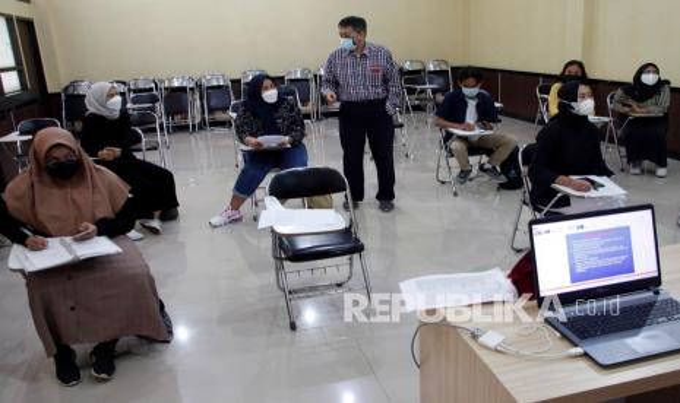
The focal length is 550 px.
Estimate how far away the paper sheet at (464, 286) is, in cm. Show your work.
Edges: (401, 294), (511, 284)
Real span: about 32.9 cm
Span in pixels = sqrt((511 - 401)^2 + (294 - 284)^2) = 110 px
Distance = focal length * real span / span in pixels = 550 * 32.9 / 110 = 164.5 cm
